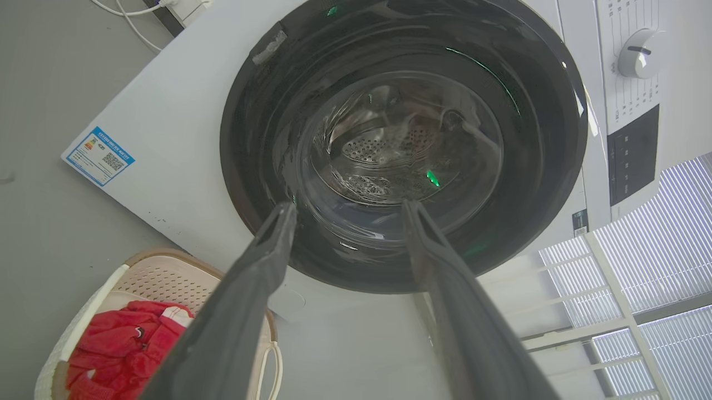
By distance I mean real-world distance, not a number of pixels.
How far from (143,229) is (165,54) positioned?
0.38 m

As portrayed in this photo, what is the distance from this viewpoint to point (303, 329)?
2.667 ft

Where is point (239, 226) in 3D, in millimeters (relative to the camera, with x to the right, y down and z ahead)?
(-220, 67, 520)

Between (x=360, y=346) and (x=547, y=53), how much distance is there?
3.421 feet

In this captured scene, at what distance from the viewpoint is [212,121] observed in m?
0.39

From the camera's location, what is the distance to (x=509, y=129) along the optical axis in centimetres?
36.4

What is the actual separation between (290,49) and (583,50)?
363 mm

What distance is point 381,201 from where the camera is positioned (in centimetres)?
52.2

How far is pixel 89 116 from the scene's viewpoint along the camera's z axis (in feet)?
1.78

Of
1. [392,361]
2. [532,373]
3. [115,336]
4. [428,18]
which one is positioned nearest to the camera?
[532,373]

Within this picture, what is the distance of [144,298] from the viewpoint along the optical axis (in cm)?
47.5

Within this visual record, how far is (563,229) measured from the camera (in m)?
0.53

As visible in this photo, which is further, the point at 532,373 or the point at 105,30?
the point at 105,30

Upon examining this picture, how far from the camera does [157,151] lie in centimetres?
42.7

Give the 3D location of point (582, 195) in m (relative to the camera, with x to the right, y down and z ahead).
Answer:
(0.408, 0.007, 0.478)

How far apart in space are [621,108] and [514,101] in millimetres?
201

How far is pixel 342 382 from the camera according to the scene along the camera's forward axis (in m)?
0.85

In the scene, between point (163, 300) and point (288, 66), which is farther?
point (163, 300)

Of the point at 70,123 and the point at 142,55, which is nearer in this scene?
the point at 70,123

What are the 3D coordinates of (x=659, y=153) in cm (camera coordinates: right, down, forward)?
(53.9, -6.9, 45.4)

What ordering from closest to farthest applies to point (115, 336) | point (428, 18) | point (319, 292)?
point (428, 18)
point (115, 336)
point (319, 292)

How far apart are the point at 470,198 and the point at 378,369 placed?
896 millimetres

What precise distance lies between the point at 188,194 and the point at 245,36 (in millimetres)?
296
